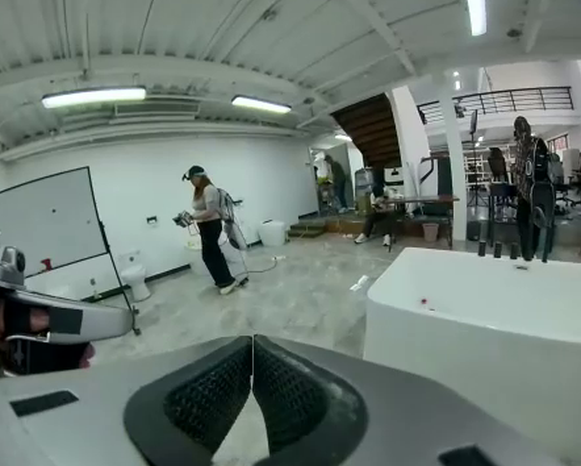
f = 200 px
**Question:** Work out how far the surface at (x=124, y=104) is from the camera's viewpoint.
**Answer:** 1850 mm

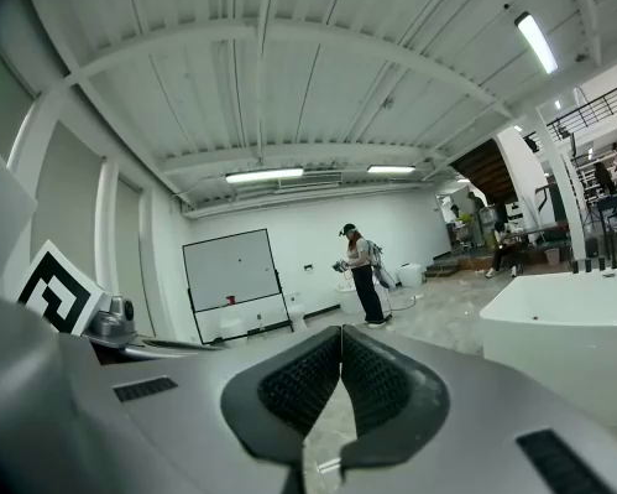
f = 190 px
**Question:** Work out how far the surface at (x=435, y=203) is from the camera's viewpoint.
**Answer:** 5001 mm

